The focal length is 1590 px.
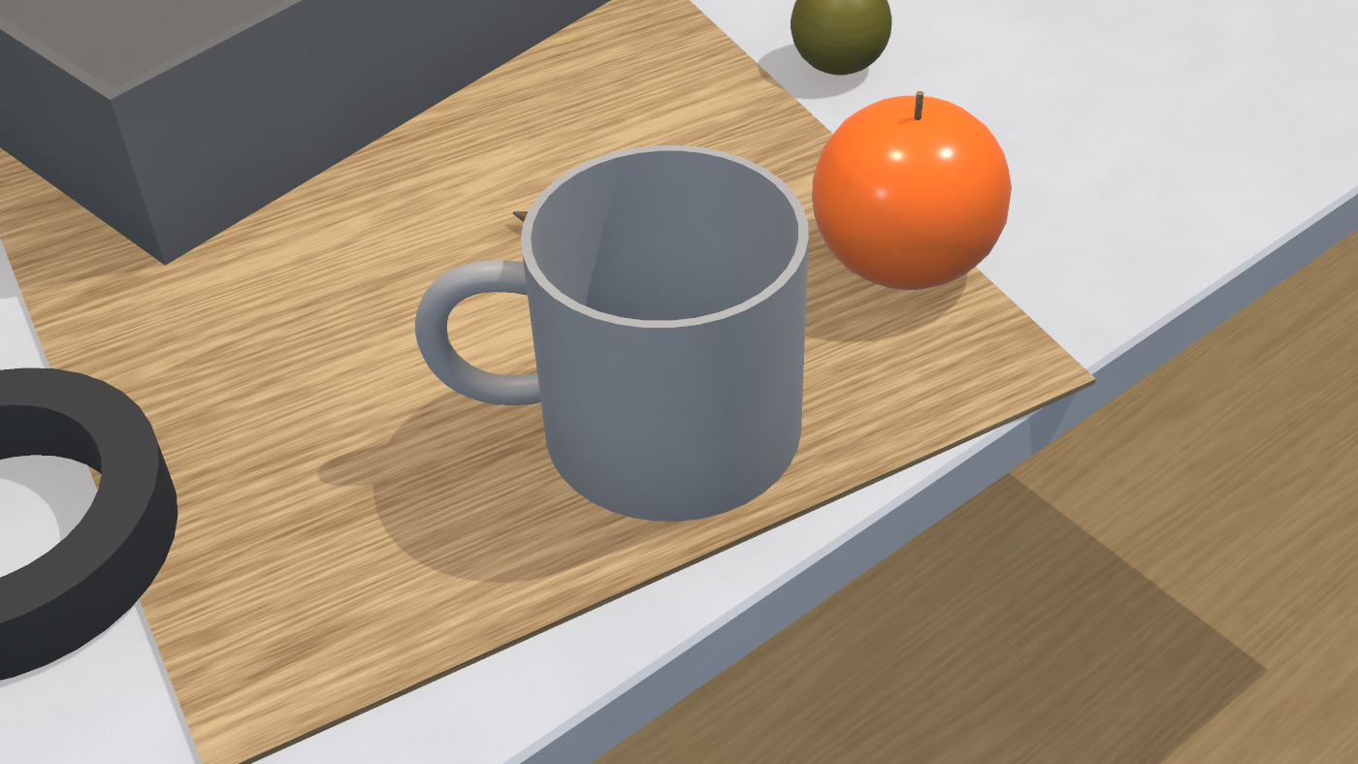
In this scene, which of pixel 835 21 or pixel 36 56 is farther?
pixel 835 21

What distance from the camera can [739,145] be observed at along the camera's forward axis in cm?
64.6

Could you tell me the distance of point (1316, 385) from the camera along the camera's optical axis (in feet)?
5.301

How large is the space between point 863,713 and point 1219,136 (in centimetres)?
80.6

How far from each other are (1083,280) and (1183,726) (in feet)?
2.829

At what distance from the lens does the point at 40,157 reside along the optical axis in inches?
24.88

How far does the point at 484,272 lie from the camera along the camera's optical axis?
48.1 cm

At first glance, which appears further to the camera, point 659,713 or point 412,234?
point 412,234

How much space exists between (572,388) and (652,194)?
0.078m

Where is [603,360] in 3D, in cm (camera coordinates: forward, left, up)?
(46.0, 2.2, 0.6)

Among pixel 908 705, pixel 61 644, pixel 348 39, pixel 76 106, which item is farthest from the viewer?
pixel 908 705

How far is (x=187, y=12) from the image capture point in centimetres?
72.6

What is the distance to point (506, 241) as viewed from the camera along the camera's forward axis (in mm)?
606

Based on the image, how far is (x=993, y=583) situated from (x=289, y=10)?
3.320 feet

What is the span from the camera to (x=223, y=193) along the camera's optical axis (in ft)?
1.992

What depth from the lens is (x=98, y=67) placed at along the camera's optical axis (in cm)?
69.5

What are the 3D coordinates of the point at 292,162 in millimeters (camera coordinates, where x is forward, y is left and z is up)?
(627, 152, 87)
